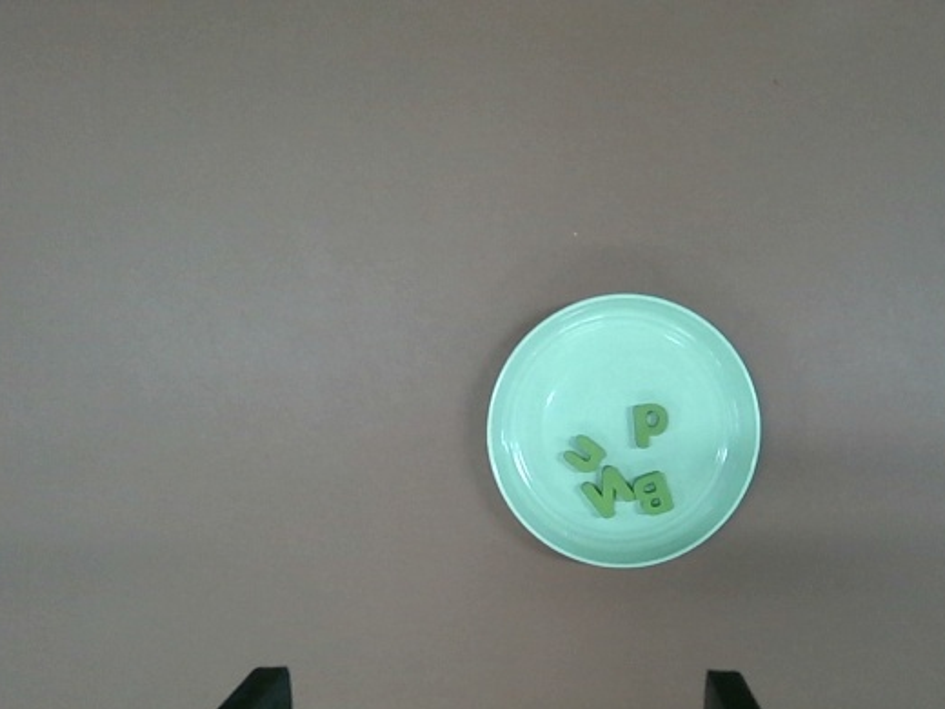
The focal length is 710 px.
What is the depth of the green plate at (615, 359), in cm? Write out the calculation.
Real size ≈ 19.9 cm
Edges: (623, 295), (623, 566)
Size in the image = 566 − 295 = 271 px
Distance = focal length × real size ÷ size in the image = 710 × 19.9 ÷ 271 = 52.1 cm
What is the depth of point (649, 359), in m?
0.531
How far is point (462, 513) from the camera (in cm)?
54.1
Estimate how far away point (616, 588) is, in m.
0.550
